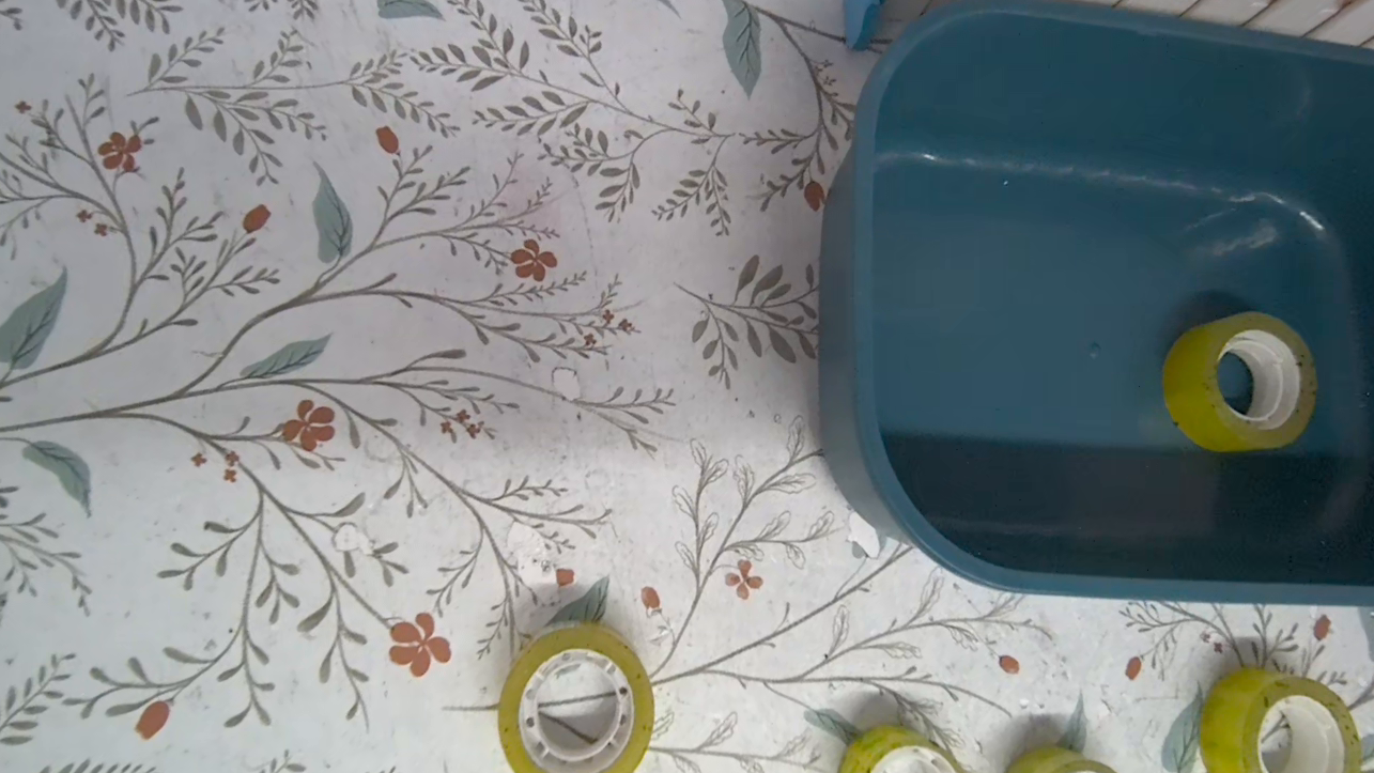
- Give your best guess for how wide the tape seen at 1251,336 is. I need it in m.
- Approx. 0.056m
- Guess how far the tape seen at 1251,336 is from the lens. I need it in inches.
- Approx. 10.6in
